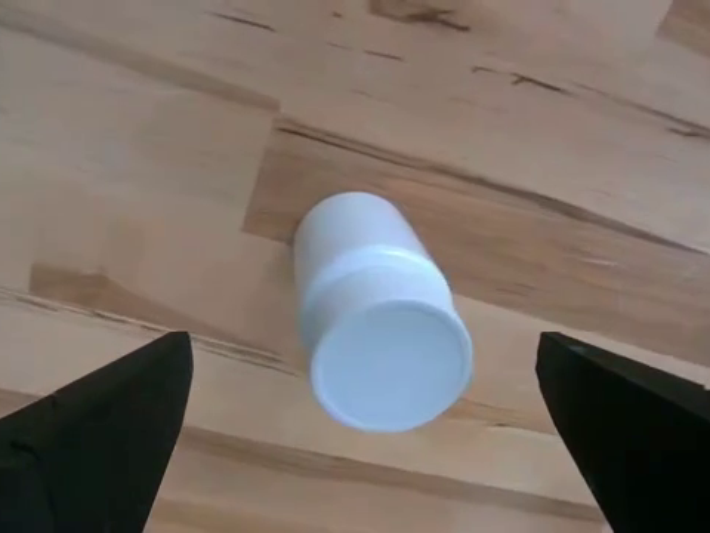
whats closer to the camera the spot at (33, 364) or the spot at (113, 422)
The spot at (113, 422).
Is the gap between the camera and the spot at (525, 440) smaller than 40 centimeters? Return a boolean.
True
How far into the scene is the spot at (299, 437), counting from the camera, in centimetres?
20.4 centimeters.
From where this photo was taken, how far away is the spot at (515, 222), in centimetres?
17.3 centimeters.
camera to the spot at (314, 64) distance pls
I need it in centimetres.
14.2 centimeters.
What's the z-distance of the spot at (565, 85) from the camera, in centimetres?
15.5 centimeters.
